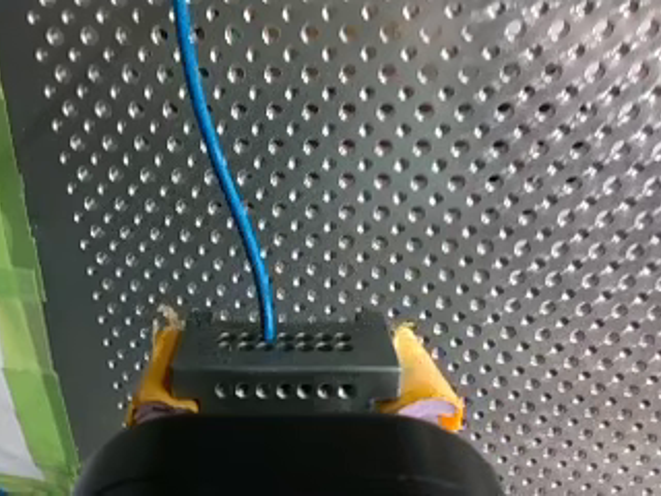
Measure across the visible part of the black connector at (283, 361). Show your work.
Actual size ≈ 4.1 cm
Edges: (170, 361), (397, 361)
Apparent size = 397 − 170 = 227 px
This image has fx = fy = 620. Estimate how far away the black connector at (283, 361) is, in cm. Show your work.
Depth = focal length × actual size ÷ apparent size = 620 × 4.1 ÷ 227 = 11.2 cm
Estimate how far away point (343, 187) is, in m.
0.358
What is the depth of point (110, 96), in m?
0.353
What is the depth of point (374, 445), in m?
0.079
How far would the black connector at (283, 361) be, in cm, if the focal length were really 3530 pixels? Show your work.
Depth = focal length × actual size ÷ apparent size = 3530 × 4.1 ÷ 227 = 63.8 cm
